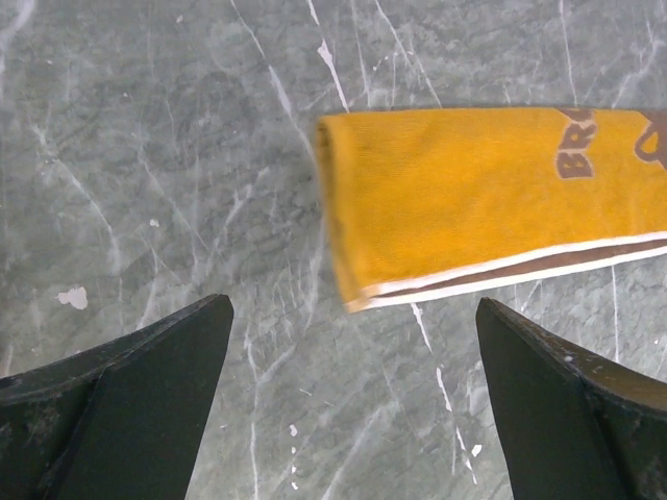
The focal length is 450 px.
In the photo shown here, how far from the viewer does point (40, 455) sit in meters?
0.068

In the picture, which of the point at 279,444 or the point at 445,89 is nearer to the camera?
the point at 279,444

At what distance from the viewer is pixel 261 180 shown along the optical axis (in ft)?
0.900

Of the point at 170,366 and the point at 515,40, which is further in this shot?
the point at 515,40

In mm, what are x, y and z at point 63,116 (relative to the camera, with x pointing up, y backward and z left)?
(70, -246, 140)

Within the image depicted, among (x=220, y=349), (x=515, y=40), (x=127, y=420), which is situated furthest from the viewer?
(x=515, y=40)

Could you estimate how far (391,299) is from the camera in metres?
0.278

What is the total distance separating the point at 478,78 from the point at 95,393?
337 millimetres

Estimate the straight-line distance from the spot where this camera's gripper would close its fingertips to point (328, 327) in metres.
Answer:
0.130

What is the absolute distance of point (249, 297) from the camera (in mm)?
263

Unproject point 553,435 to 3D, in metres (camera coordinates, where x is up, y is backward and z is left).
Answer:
(-0.036, -0.084, -0.043)

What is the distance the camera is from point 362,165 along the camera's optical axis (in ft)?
0.923

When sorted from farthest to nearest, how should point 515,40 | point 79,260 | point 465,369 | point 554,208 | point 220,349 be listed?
point 515,40 → point 554,208 → point 465,369 → point 79,260 → point 220,349

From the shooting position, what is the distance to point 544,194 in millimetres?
323

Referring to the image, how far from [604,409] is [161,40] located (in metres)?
0.285

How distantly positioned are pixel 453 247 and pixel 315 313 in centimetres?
10.0

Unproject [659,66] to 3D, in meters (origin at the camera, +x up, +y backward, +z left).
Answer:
(0.180, -0.412, -0.319)

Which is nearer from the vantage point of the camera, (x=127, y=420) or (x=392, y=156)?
(x=127, y=420)

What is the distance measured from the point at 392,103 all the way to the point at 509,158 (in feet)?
0.306

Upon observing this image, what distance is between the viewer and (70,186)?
24.3 centimetres

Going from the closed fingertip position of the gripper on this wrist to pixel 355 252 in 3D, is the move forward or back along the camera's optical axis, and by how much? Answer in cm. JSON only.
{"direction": "forward", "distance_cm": 12.3}

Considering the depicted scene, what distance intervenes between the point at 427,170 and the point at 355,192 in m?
0.054

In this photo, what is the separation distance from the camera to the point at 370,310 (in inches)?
11.23

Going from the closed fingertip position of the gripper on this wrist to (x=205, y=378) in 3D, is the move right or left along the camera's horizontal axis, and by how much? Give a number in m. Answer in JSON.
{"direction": "left", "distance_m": 0.043}

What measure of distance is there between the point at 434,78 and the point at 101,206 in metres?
0.233

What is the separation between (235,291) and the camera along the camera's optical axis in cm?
26.1

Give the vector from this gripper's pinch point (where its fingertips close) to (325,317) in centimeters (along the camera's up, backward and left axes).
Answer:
(-2.3, -12.6, 1.1)
